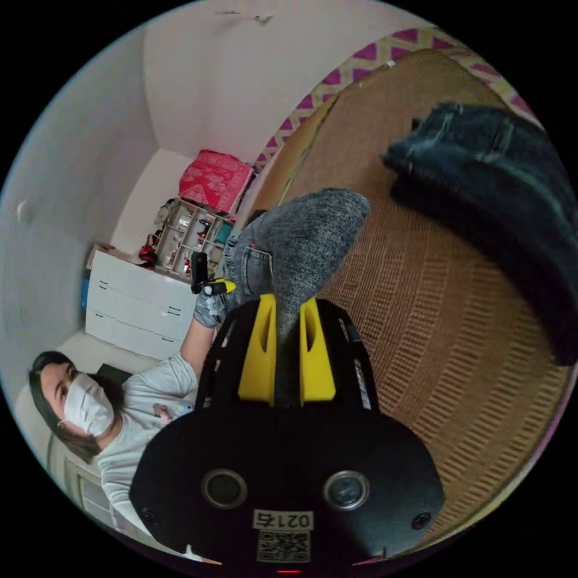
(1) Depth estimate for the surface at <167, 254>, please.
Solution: About 3.14 meters
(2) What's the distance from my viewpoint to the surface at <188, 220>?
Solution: About 3.15 meters
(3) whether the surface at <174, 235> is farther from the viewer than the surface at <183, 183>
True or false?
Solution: True
